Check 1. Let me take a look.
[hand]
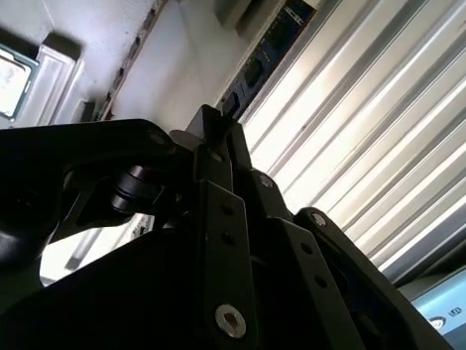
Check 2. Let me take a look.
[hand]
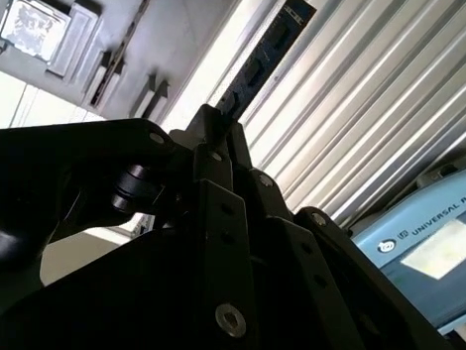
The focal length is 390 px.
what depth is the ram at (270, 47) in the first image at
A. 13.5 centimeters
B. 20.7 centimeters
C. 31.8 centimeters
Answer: A
